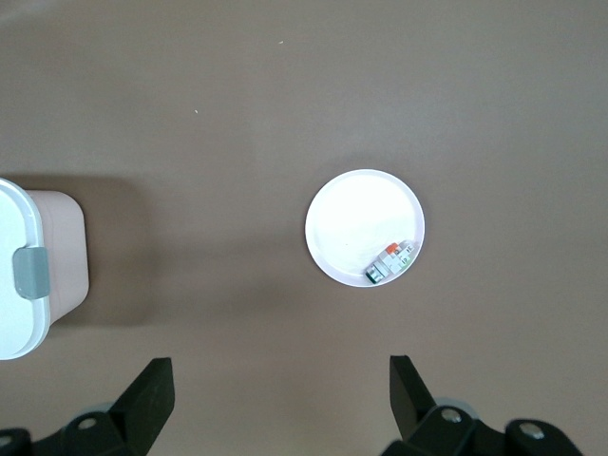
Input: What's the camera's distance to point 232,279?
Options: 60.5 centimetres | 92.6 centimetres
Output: 60.5 centimetres
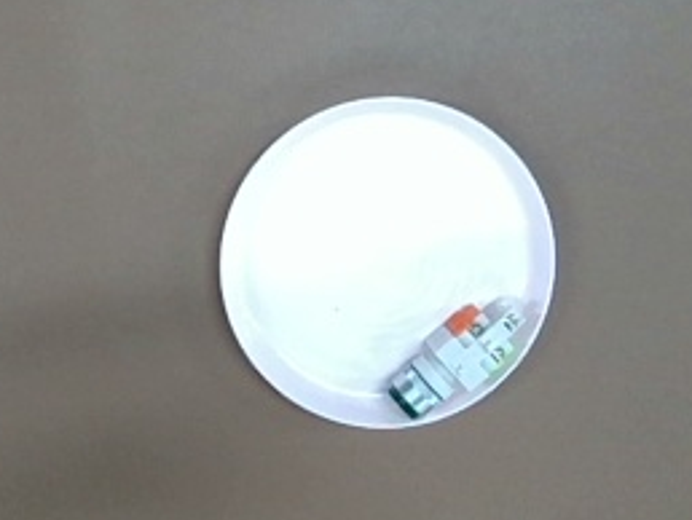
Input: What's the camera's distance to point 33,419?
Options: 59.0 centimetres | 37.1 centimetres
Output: 59.0 centimetres
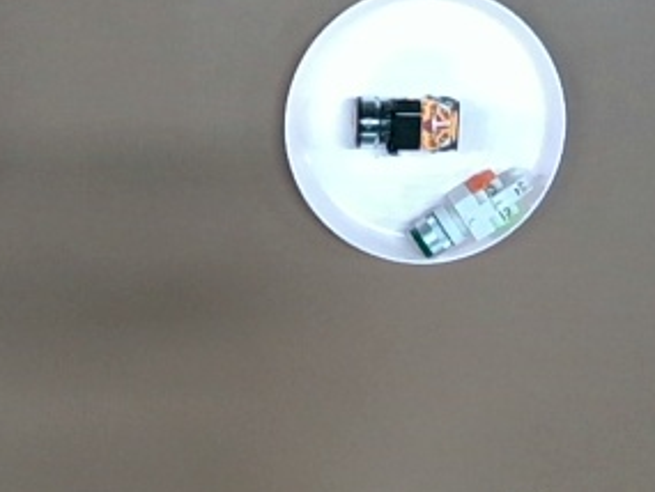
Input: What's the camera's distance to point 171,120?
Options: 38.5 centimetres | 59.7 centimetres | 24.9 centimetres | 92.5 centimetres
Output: 59.7 centimetres
